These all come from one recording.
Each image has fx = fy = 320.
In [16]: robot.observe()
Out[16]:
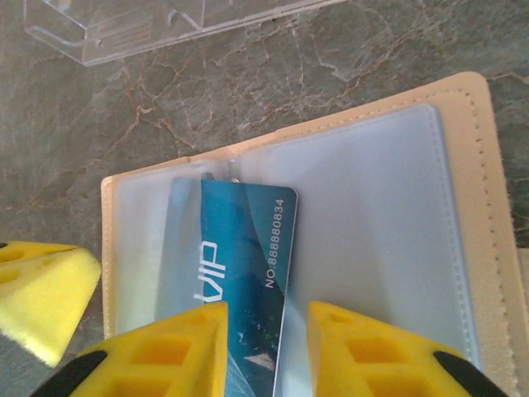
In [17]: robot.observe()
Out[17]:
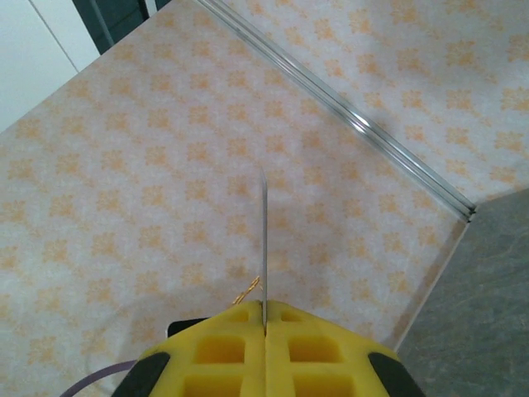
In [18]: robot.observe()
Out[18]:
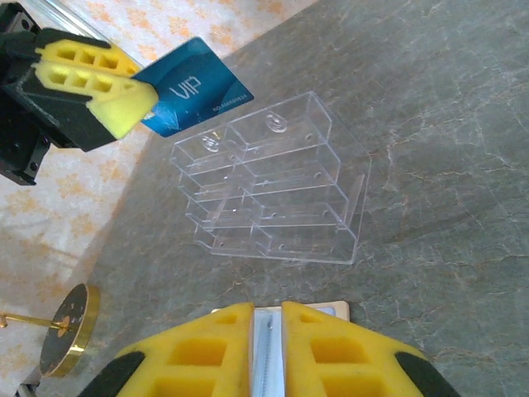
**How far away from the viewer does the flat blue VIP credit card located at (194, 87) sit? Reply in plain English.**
The camera sees the flat blue VIP credit card located at (194, 87) at a depth of 19.9 cm.

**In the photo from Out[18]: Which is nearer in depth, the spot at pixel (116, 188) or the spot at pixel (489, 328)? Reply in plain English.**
Of the spot at pixel (116, 188) and the spot at pixel (489, 328), the shallower in depth is the spot at pixel (489, 328).

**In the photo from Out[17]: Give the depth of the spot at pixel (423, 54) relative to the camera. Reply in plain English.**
The camera sees the spot at pixel (423, 54) at a depth of 59.9 cm.

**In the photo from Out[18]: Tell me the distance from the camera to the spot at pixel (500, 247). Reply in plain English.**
The spot at pixel (500, 247) appears at a camera distance of 20.0 cm.

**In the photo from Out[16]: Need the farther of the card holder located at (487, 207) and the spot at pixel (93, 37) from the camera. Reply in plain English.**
Between the card holder located at (487, 207) and the spot at pixel (93, 37), the greater distance from the camera belongs to the spot at pixel (93, 37).

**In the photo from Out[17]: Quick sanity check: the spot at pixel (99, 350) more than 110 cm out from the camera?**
No

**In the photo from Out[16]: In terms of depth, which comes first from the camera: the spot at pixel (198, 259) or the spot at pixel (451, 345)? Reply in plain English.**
Between the spot at pixel (198, 259) and the spot at pixel (451, 345), the one that comes first in depth is the spot at pixel (451, 345).

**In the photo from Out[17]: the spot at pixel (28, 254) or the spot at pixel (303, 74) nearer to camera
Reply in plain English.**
Of the spot at pixel (28, 254) and the spot at pixel (303, 74), the shallower in depth is the spot at pixel (28, 254).

